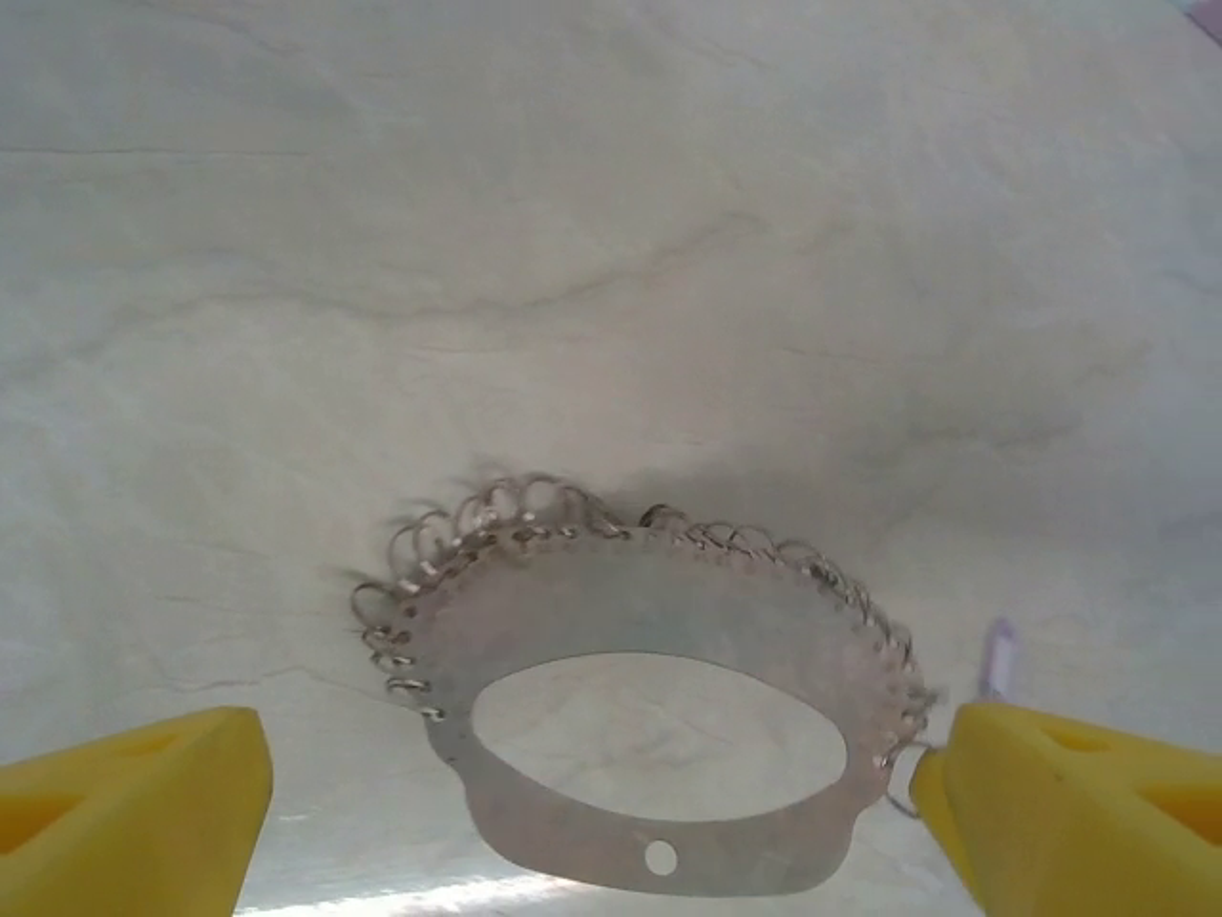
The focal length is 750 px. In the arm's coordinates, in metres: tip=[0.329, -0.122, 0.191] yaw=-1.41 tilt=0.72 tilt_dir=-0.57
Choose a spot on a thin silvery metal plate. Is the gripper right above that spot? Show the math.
Thin silvery metal plate: at (537, 593)
Spot straight below the gripper: (333, 601)
Error right in the picture ≈ 0.070 m
Error up in the picture ≈ -0.001 m
Picture right, in the arm's axes = (cos(yaw), sin(yaw)) = (cos(-1.41), sin(-1.41)) = (0.160, -0.987)
Picture up, in the arm's axes = (-sin(yaw), cos(yaw)) = (0.987, 0.160)
Move = error right × picture right + error up × picture up = 0.070 × (0.160, -0.987) + (-0.001) × (0.987, 0.160) = (0.010, -0.069) m
New position = tip + move = (0.329, -0.122) + (0.010, -0.069) = (0.339, -0.191) m
Length of the move = √(0.010² + (-0.069)²) = 0.070 m
Lined up (within 0.02 m)? 0.070 ≥ 0.02, so no
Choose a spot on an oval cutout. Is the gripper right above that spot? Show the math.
Oval cutout: at (634, 734)
Spot straight below the gripper: (333, 601)
Error right in the picture ≈ 0.115 m
Error up in the picture ≈ -0.060 m
Picture right, in the arm's axes = (cos(yaw), sin(yaw)) = (cos(-1.41), sin(-1.41)) = (0.160, -0.987)
Picture up, in the arm's axes = (-sin(yaw), cos(yaw)) = (0.987, 0.160)
Move = error right × picture right + error up × picture up = 0.115 × (0.160, -0.987) + (-0.060) × (0.987, 0.160) = (-0.041, -0.123) m
New position = tip + move = (0.329, -0.122) + (-0.041, -0.123) = (0.288, -0.245) m
Length of the move = √((-0.041)² + (-0.123)²) = 0.130 m
Lined up (within 0.02 m)? 0.130 ≥ 0.02, so no
